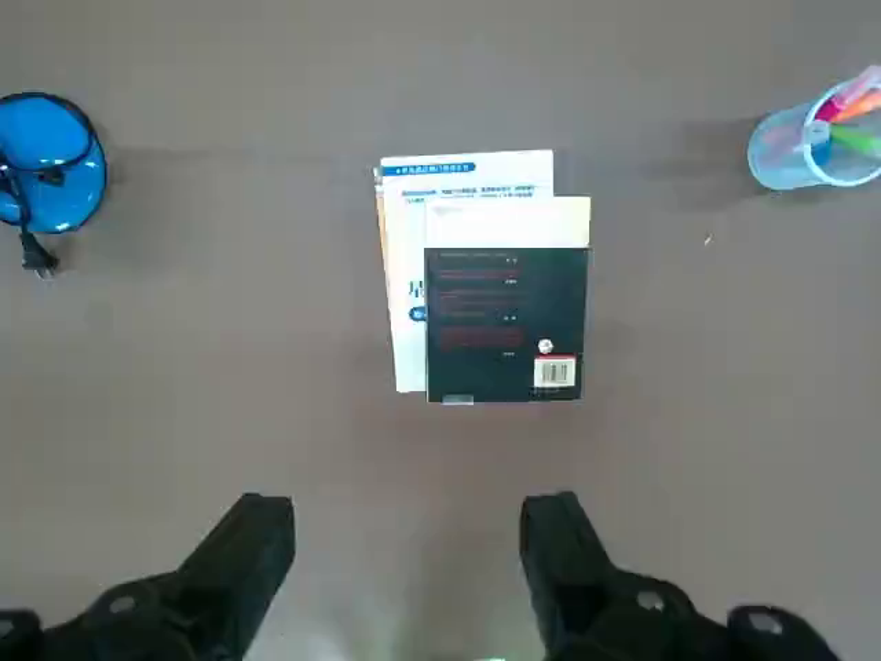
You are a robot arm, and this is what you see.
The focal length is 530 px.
the book @ 505,260 - width ... 16cm
Distance (the barcode label @ 555,372, the book @ 505,260) ... 13cm
